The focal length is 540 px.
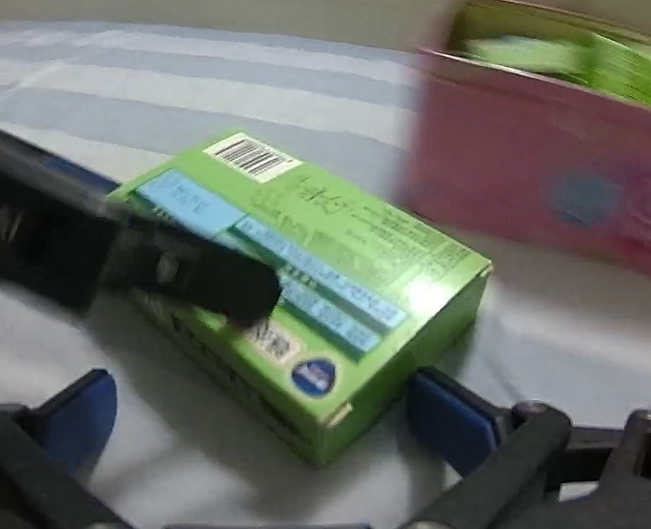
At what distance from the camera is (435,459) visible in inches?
5.56

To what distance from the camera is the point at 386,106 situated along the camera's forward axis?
1.129 feet

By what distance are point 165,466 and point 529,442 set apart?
9.6cm

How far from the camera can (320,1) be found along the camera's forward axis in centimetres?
49.3

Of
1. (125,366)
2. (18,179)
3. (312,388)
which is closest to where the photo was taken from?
(18,179)

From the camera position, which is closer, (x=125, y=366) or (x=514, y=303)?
(x=125, y=366)

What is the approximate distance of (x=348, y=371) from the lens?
12.1 centimetres

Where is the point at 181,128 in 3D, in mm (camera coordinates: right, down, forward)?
(-83, -80, 300)

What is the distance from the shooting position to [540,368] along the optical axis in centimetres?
16.7

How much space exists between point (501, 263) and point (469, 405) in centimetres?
11.3

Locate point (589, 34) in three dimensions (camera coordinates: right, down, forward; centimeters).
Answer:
(24.0, -20.0, 40.8)

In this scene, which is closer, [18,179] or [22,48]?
[18,179]

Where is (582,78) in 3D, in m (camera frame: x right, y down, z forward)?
(0.128, -0.090, 0.233)

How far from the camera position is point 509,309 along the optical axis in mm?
189

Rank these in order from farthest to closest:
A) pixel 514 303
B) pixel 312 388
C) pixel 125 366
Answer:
pixel 514 303
pixel 125 366
pixel 312 388

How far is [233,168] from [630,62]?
0.20m

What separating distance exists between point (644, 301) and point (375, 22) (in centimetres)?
39.4

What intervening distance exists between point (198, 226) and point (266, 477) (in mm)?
76

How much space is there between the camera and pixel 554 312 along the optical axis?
0.620ft

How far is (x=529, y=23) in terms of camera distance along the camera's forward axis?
0.42 m

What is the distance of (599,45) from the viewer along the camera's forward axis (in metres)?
0.23

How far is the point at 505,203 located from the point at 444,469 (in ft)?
0.40

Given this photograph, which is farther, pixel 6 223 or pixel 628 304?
pixel 628 304
